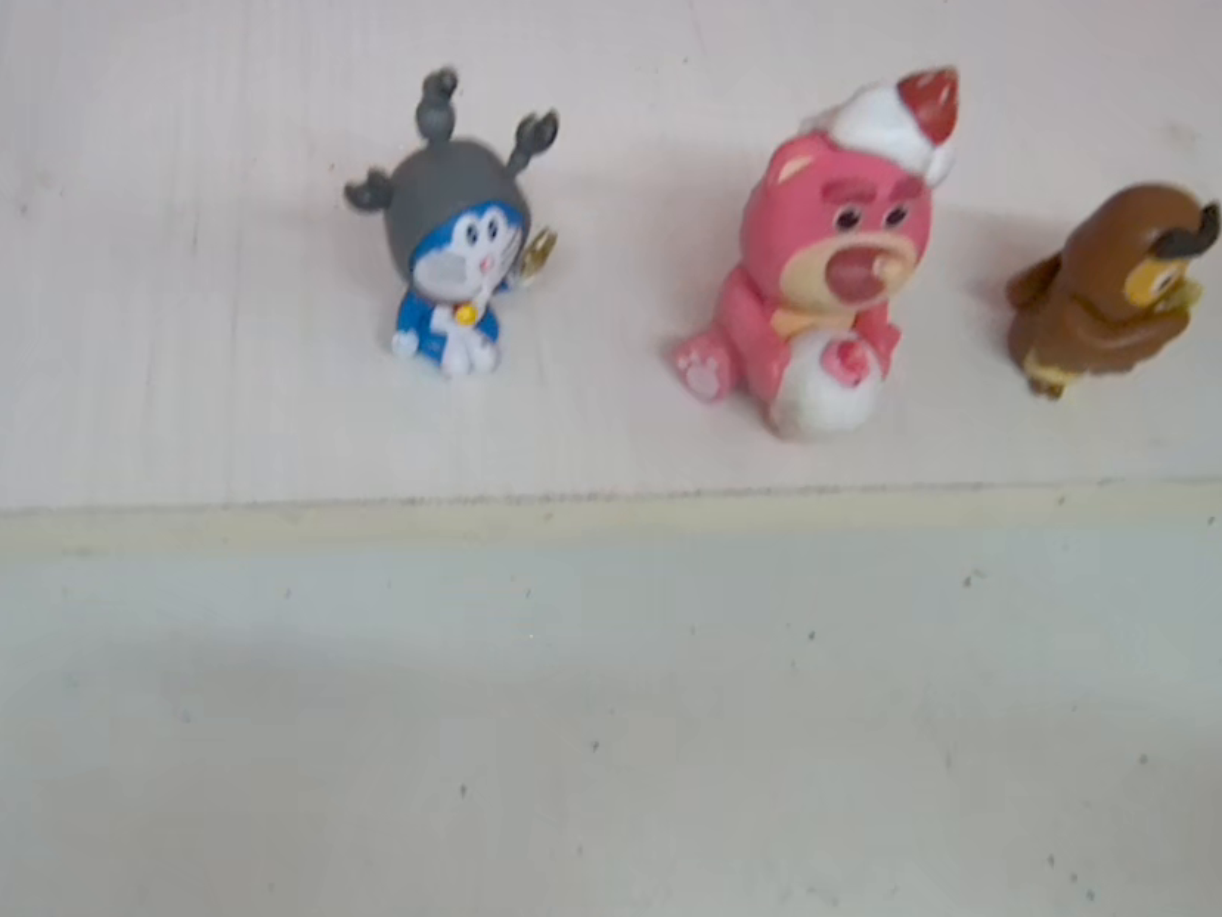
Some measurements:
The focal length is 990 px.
Input: Give the depth of the grey figurine relative to the camera. Answer in centimeters. Format: JSON
Output: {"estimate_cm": 18.7}
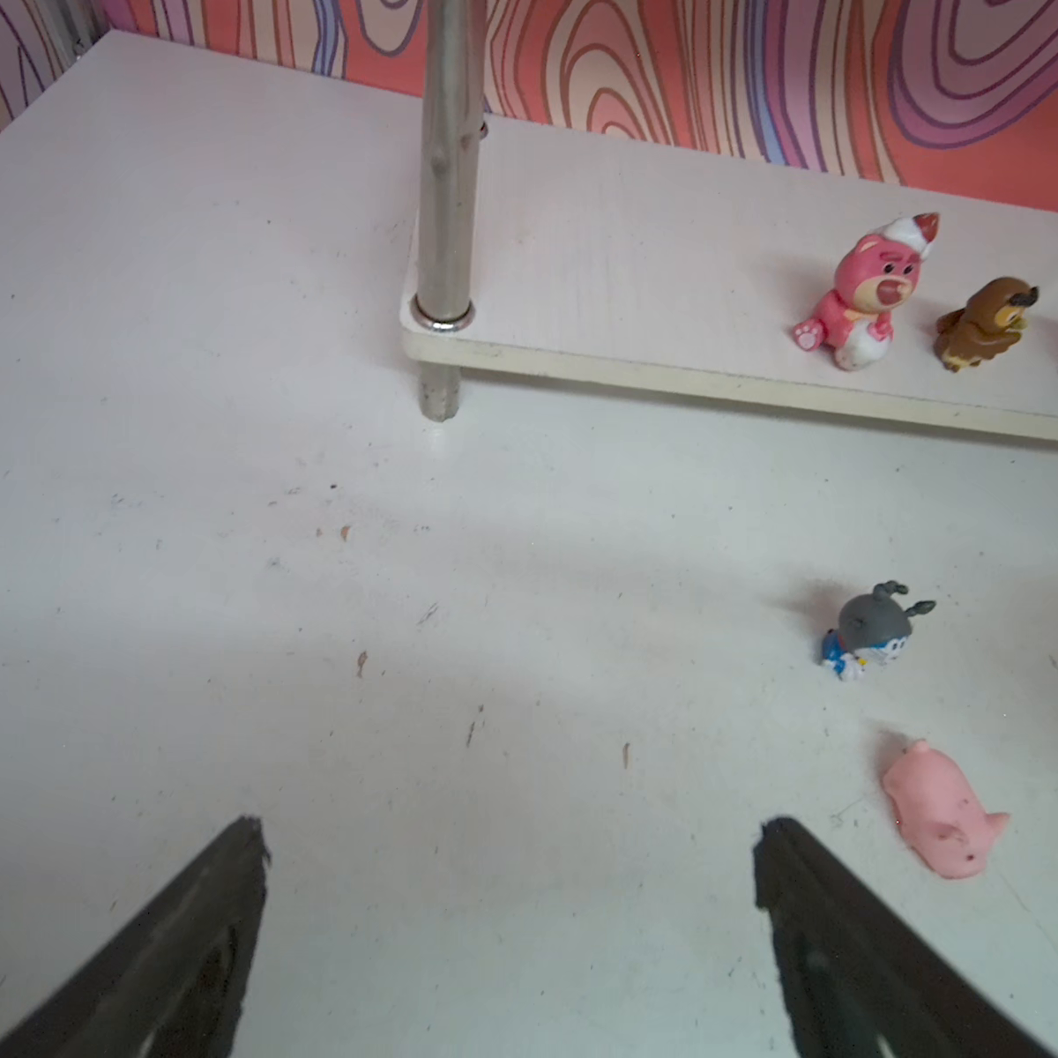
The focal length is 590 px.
Input: Give the depth of the pink-and-white figurine at (850, 324) relative to the camera. Answer in centimeters. Format: JSON
Output: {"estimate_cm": 28.8}
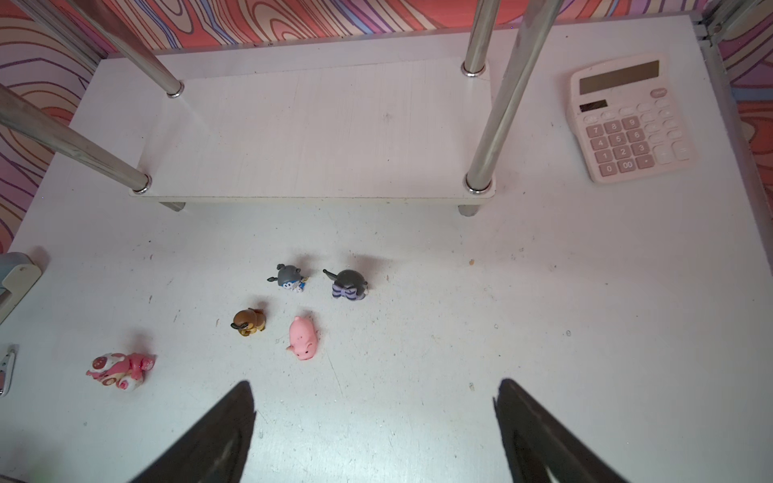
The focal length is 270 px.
Input: Give the depth of the calculator relative to the camera. Answer in centimeters. Format: JSON
Output: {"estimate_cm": 36.4}
